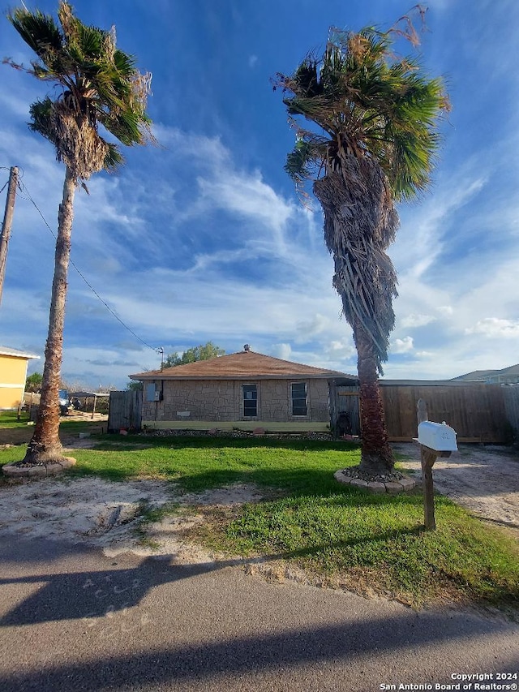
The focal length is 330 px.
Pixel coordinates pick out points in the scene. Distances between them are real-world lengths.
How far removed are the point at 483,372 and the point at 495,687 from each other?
29.9m

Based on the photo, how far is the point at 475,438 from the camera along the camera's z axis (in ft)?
40.2

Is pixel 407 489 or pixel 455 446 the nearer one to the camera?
pixel 455 446

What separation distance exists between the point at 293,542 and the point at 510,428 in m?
11.8

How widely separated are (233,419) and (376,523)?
10339 mm

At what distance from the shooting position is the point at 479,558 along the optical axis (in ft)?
11.6

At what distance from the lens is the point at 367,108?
7.03 m

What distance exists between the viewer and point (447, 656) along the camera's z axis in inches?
89.7

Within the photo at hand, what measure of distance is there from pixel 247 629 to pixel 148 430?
43.1ft

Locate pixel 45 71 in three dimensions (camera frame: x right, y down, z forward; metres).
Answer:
(-4.99, -6.40, 7.74)

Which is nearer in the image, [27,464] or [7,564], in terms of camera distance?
[7,564]

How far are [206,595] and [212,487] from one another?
127 inches

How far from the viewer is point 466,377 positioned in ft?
94.2

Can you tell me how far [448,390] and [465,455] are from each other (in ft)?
11.1

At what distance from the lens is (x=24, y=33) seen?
749 cm

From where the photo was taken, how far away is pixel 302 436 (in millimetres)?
13688

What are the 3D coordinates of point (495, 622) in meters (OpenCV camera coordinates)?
(1.88, 2.20, 2.64)

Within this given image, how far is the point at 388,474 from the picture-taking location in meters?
6.17

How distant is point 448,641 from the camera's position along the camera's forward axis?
7.95 ft

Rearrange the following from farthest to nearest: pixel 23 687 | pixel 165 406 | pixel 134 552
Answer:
pixel 165 406 > pixel 134 552 > pixel 23 687

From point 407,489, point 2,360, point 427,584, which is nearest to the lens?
point 427,584

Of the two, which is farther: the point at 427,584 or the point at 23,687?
the point at 427,584

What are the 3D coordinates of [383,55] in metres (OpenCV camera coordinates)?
(2.47, -5.80, 6.63)
